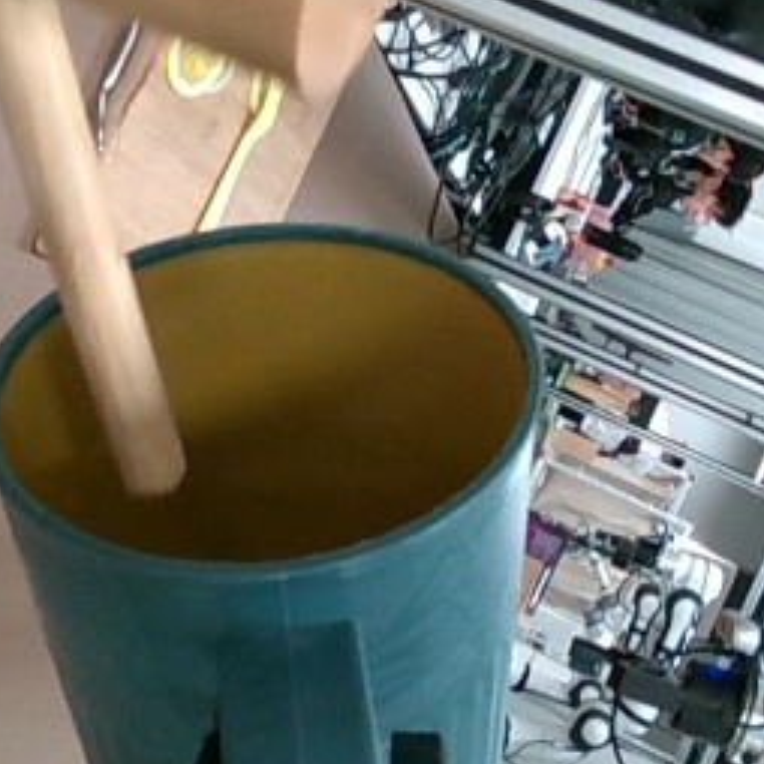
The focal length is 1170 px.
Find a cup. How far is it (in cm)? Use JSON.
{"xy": [308, 606], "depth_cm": 13.9}
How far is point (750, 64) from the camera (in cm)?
70.0
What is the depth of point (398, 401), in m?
0.200
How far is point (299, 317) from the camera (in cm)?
19.5
